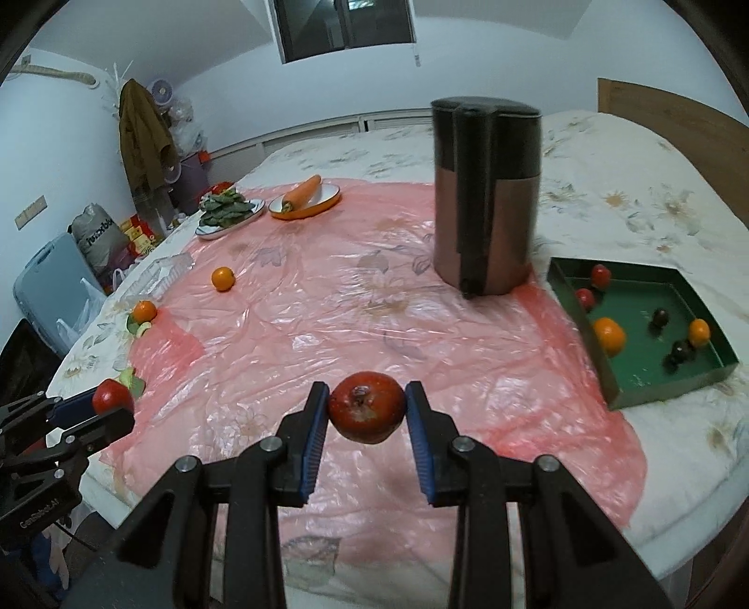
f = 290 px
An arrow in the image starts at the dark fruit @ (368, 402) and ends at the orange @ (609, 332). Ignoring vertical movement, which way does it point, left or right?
right
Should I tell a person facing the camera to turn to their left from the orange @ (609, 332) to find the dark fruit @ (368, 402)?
no
